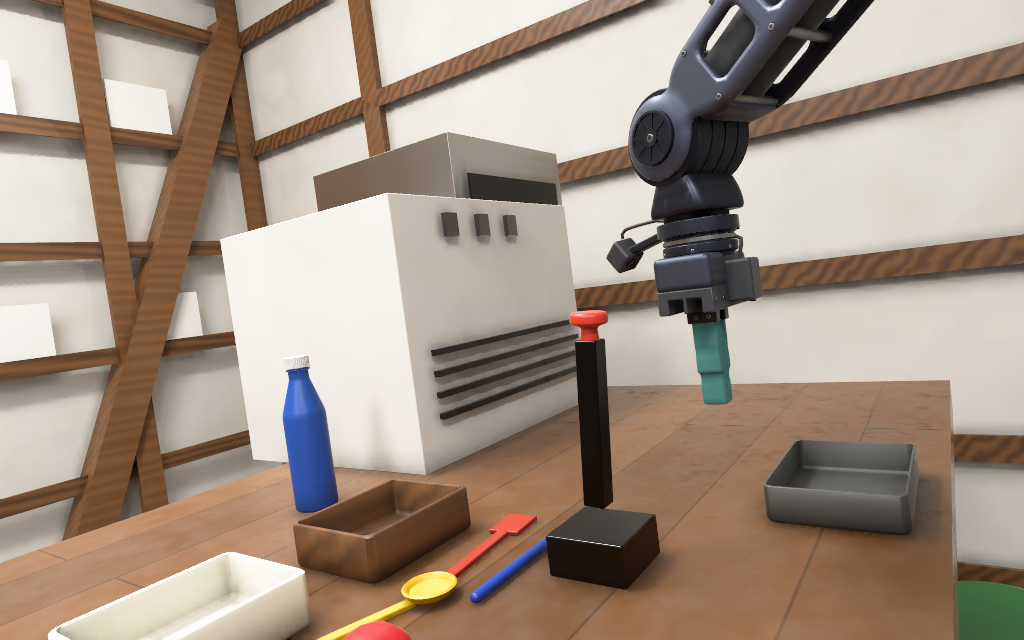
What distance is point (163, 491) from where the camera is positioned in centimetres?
275.3

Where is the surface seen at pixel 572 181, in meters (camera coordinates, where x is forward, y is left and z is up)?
(2.232, -0.216, 0.495)

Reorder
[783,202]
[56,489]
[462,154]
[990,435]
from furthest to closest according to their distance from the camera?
[56,489], [783,202], [990,435], [462,154]

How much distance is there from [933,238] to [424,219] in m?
1.40

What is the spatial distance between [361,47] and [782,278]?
198.9cm

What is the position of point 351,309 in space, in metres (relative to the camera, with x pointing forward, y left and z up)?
(1.048, 0.269, 0.018)

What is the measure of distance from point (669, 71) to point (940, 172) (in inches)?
32.40

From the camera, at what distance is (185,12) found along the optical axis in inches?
122.14

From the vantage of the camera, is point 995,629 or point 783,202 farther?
point 783,202

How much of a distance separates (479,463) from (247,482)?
1.376 feet

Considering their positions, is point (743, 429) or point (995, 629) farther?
point (995, 629)

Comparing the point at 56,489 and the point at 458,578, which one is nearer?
the point at 458,578

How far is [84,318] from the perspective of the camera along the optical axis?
2.64 m

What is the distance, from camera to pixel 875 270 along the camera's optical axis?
66.89 inches

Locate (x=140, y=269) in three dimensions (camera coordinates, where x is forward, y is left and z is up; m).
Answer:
(2.819, 1.678, 0.228)

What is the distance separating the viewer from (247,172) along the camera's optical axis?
3.21m

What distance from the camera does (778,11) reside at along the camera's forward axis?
42.4 cm

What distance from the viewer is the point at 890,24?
1647 millimetres

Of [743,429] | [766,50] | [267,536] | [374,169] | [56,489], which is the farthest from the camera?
[56,489]

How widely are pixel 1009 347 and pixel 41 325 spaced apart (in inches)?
127.13

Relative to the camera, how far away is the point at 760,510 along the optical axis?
686mm

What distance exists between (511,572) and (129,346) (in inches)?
103.70

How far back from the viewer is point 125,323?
2.68 metres
